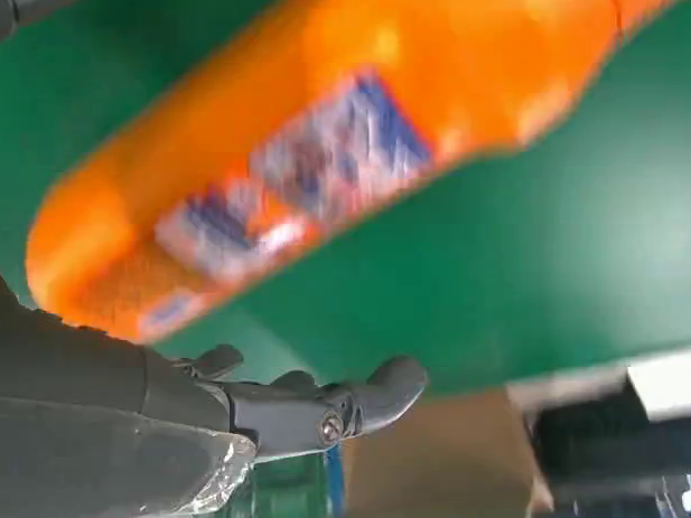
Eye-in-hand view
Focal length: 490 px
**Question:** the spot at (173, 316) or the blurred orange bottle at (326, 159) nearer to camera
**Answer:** the blurred orange bottle at (326, 159)

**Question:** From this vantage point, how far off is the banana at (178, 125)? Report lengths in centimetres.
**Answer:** I'd need a view that shows the banana, and this one doesn't.

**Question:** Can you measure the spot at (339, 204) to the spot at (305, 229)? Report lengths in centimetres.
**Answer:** approx. 2 centimeters

